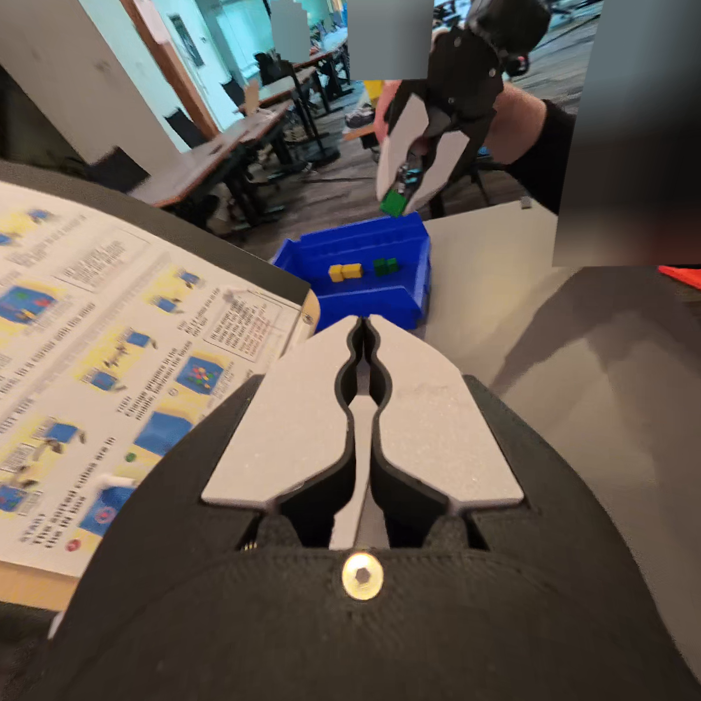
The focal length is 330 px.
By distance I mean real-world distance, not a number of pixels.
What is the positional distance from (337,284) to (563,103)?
3408 millimetres

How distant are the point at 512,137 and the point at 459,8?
545.0cm

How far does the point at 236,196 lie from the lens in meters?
3.113

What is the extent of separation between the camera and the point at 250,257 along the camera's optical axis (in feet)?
1.323

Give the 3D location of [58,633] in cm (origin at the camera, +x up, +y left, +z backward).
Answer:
(-4.1, 4.2, -5.0)

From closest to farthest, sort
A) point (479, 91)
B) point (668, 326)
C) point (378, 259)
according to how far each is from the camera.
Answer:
point (479, 91) < point (668, 326) < point (378, 259)

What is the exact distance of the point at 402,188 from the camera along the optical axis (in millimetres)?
361

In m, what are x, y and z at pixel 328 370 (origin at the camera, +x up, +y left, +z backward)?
(-0.006, 0.006, -0.096)

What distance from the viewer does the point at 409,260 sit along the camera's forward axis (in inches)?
26.20

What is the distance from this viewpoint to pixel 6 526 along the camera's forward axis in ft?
0.688

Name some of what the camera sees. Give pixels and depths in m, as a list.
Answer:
- printed instruction sheet (98, 336): 0.286 m
- green cube (393, 203): 0.332 m
- grey table (504, 293): 0.529 m
- blue box (367, 300): 0.505 m

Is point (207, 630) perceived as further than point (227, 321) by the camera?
No

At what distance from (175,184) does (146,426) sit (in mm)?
2468

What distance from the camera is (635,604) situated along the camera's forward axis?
0.048m

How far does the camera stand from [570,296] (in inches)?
18.91

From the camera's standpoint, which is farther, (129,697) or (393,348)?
(393,348)

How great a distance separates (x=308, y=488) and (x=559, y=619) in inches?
1.72

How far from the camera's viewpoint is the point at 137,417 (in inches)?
10.53
